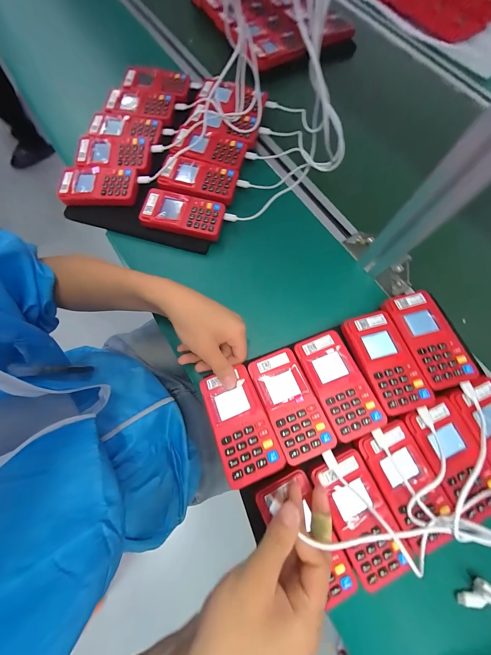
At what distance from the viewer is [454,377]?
0.264 m

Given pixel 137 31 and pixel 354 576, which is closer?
pixel 354 576

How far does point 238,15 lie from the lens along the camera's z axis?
1.370ft

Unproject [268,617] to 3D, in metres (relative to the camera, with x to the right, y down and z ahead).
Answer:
(0.016, 0.199, 0.158)

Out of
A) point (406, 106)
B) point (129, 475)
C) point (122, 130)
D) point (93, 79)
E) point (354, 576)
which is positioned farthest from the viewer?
point (93, 79)

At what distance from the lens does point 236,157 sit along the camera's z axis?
0.372 meters

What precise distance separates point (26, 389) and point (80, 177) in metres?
0.322

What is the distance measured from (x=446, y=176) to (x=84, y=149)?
0.475 meters

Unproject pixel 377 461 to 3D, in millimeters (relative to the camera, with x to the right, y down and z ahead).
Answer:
(146, 148, 255)

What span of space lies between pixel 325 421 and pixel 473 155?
0.869ft

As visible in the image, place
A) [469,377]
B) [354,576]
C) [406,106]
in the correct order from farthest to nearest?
[406,106] → [469,377] → [354,576]

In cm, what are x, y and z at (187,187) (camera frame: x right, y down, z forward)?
(-8.9, -21.5, 35.4)

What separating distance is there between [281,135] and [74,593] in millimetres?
606

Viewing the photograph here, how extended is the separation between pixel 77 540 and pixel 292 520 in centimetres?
18.8

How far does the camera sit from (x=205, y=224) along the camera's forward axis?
1.121 feet

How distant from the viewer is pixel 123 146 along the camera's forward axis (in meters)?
0.354

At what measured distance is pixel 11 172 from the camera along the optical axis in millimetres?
1128

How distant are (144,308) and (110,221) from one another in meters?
0.186

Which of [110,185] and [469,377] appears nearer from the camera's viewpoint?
[469,377]

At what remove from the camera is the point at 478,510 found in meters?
0.244

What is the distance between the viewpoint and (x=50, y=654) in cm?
14.9

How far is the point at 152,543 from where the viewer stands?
0.366 meters
